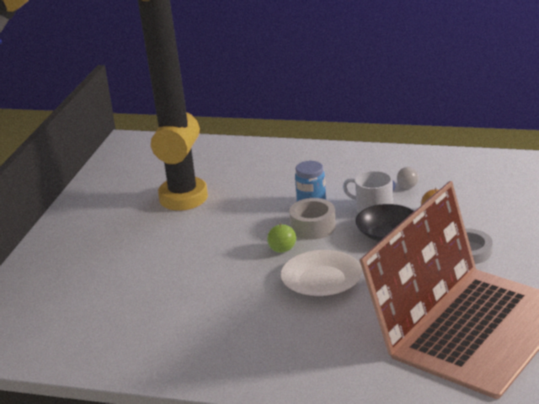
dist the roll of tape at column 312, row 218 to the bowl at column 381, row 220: 0.16 meters
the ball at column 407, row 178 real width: 0.05 meters
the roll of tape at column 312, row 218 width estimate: 0.10 meters
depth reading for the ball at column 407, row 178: 2.52 meters
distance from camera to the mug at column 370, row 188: 2.42 meters
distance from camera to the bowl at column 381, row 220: 2.43 meters
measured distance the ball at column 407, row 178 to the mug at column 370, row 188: 0.15 meters
